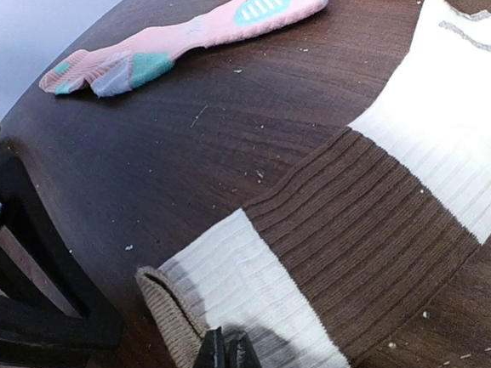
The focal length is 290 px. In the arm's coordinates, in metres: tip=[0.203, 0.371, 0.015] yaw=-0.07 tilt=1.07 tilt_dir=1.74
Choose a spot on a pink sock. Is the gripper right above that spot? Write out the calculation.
Pink sock: at (115, 70)
Spot straight below the gripper: (235, 343)
Gap right in the picture ≈ -0.103 m
Gap up in the picture ≈ 0.220 m
Picture right, in the arm's axes = (cos(yaw), sin(yaw)) = (cos(-0.07), sin(-0.07)) = (0.998, -0.070)
Picture up, in the arm's axes = (-sin(yaw), cos(yaw)) = (0.070, 0.998)
Move = gap right · picture right + gap up · picture up = -0.103 · (0.998, -0.070) + 0.220 · (0.070, 0.998) = (-0.087, 0.227) m
Target = tip + move = (0.203, 0.371) + (-0.087, 0.227) = (0.116, 0.598) m
Distance to move = √((-0.087)² + 0.227²) = 0.243 m
Lined up (within 0.02 m)? 0.243 ≥ 0.02, so no
